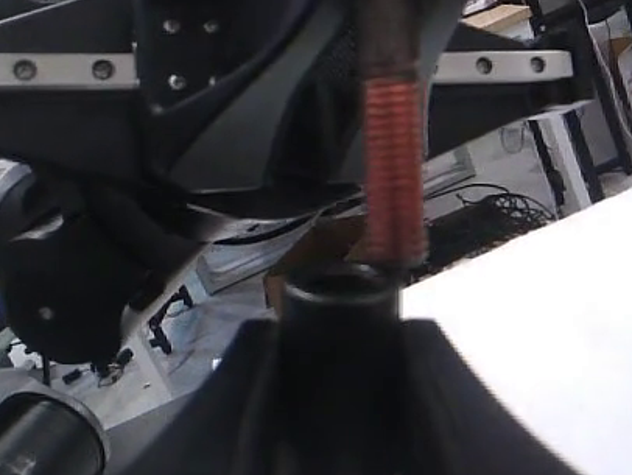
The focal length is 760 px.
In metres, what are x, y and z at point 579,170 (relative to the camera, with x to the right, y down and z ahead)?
(0.668, -0.169, 1.907)

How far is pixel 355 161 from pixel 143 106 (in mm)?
47

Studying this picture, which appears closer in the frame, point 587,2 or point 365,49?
point 365,49

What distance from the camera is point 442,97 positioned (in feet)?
0.623

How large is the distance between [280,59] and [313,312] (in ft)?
0.130

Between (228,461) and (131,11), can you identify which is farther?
(131,11)

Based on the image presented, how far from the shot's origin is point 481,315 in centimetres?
63.8

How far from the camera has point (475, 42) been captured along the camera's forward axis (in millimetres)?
189

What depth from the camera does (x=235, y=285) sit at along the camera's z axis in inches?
112.22

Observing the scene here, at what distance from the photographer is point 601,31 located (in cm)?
216.6

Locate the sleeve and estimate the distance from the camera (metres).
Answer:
[337, 429], 0.110 metres

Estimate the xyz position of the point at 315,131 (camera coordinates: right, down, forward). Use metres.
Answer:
(0.000, -0.022, 0.157)

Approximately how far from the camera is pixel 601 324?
1.832 ft

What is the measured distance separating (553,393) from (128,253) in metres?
0.349

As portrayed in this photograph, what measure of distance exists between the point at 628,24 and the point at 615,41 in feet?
0.346

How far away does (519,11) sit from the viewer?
166.2cm

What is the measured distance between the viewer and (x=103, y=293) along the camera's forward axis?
272 millimetres

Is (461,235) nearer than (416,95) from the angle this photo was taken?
No
